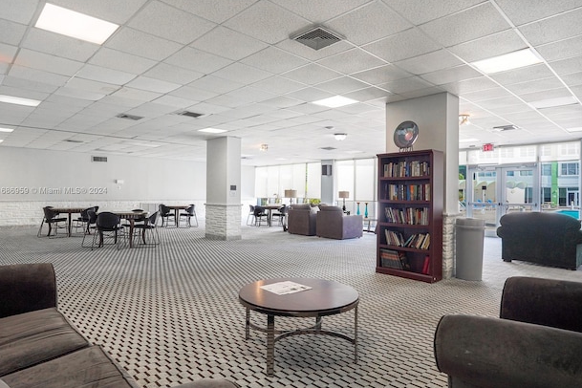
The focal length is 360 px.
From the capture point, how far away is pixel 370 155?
47.5ft

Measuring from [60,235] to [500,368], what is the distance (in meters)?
11.8

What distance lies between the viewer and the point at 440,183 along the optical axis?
552 centimetres

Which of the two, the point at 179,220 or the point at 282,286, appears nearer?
the point at 282,286

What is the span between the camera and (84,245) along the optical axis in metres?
8.56

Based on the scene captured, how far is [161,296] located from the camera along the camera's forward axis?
4383mm

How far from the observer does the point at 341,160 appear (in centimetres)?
1619

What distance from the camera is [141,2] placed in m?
3.08

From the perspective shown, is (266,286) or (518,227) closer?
(266,286)

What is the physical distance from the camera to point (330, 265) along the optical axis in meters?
6.48

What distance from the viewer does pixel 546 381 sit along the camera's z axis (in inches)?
48.5

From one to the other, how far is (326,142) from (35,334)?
978 centimetres

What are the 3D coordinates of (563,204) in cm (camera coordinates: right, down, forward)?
(774, 31, 1021)

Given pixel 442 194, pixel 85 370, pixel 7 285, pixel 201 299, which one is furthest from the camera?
pixel 442 194

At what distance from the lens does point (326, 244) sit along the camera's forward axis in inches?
361

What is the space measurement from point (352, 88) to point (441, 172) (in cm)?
189

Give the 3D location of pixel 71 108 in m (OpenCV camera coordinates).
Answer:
(-4.28, -1.67, 6.96)

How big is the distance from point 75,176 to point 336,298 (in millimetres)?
14519

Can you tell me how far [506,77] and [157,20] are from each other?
4.49 metres

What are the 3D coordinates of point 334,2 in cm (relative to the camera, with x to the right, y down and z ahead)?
(37, -163, 304)

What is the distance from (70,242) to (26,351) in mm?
8494

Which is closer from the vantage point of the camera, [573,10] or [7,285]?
[7,285]

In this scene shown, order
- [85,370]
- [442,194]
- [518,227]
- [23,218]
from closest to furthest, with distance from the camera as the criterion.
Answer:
[85,370]
[442,194]
[518,227]
[23,218]
